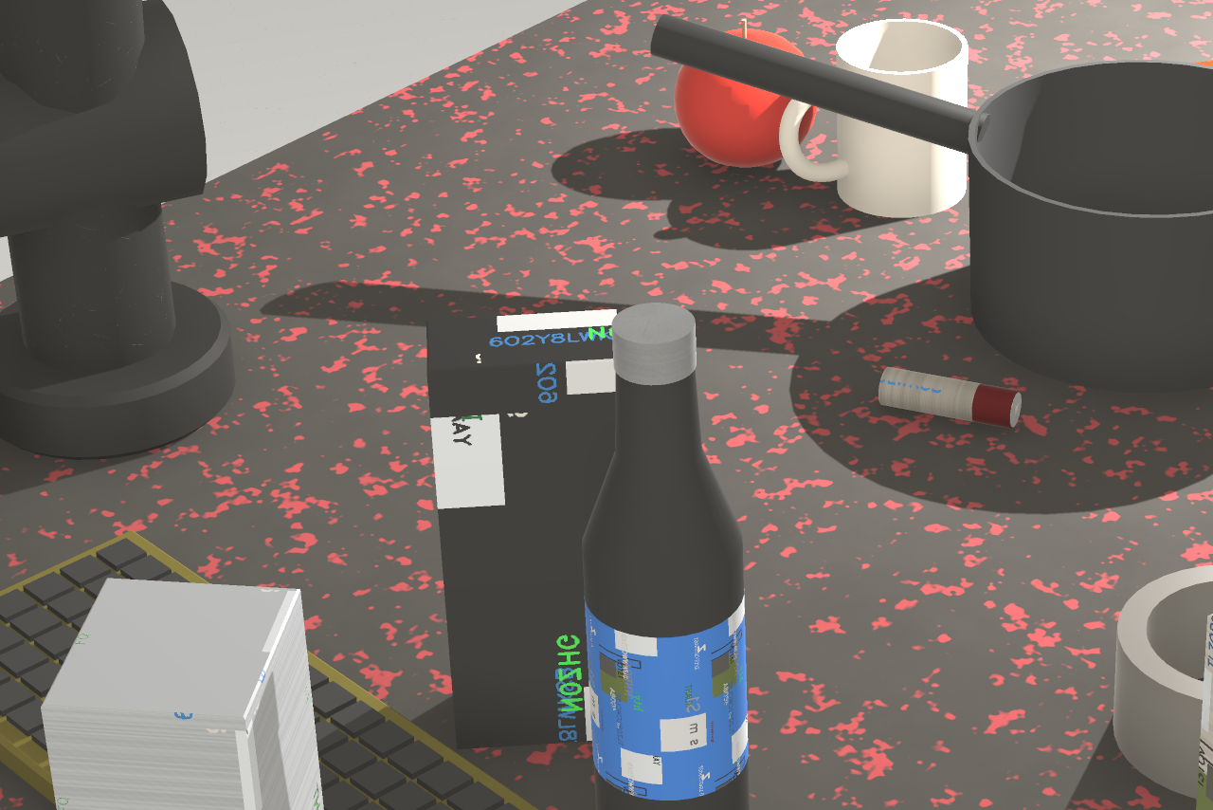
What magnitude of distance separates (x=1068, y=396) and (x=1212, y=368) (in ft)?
0.226

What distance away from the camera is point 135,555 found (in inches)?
58.53

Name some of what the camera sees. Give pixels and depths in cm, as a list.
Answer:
- bottle [664, 590]: 123.3 cm
- mug [880, 154]: 174.8 cm

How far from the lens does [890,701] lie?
1.399 m

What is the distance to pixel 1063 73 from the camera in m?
1.690

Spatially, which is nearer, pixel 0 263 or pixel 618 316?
pixel 618 316

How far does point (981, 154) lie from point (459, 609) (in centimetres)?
44.7

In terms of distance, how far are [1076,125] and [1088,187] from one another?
36 mm

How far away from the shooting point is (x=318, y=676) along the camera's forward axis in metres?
1.402

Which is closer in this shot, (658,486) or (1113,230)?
(658,486)

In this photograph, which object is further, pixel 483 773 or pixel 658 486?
pixel 483 773

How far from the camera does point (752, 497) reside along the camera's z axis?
1.538 meters

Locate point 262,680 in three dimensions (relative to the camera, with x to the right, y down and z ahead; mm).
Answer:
(-111, 89, 1089)

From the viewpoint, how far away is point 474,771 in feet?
4.417

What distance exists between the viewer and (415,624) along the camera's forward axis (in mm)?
1461

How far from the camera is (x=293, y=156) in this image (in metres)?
1.855

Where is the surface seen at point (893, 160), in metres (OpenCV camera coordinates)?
(0.148, -0.126, 1.747)

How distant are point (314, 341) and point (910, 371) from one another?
0.986ft
